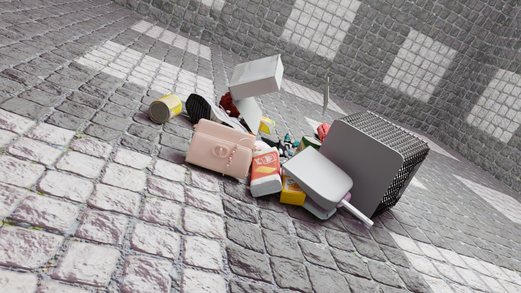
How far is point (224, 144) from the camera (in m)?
0.928
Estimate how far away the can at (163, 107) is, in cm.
109.0
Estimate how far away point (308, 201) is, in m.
0.988
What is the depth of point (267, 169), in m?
0.966
